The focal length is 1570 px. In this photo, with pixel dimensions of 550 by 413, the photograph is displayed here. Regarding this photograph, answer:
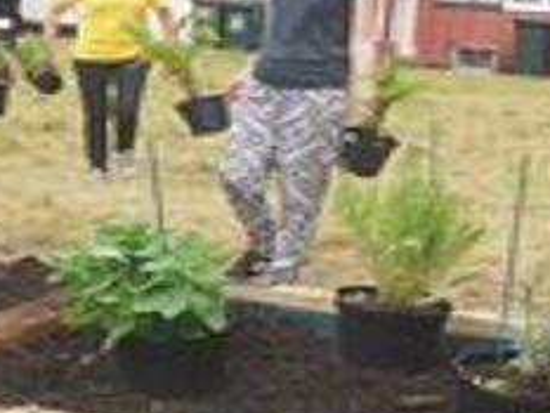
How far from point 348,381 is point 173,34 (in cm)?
485

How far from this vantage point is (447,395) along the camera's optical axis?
2207mm

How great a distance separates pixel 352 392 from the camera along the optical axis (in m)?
2.21

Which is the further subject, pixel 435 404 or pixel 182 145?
pixel 182 145

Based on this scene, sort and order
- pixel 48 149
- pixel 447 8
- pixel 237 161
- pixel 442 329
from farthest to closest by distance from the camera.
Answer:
pixel 447 8 → pixel 48 149 → pixel 237 161 → pixel 442 329

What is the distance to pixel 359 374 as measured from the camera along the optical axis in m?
2.30

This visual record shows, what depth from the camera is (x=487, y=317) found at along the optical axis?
254 cm

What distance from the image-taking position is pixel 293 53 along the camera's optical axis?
16.6 ft

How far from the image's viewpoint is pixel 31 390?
2.13 metres

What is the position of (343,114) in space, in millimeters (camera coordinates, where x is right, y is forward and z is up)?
(228, 5209, 306)

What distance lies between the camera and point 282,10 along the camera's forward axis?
5.11m

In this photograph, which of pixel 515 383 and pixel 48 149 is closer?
pixel 515 383

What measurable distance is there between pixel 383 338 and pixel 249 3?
2487 cm

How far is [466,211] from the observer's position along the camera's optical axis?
2.48 m

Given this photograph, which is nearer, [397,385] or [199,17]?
[397,385]

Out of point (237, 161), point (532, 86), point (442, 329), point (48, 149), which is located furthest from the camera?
point (532, 86)

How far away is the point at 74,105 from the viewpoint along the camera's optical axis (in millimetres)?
12194

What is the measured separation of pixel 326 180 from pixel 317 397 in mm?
3036

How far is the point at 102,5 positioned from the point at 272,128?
3.14m

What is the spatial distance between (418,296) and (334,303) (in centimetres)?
20

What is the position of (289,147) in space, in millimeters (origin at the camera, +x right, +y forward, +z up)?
(47, 5137, 193)

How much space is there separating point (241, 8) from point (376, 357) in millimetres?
24855

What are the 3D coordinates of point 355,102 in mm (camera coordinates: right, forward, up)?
(277, 5398, 358)
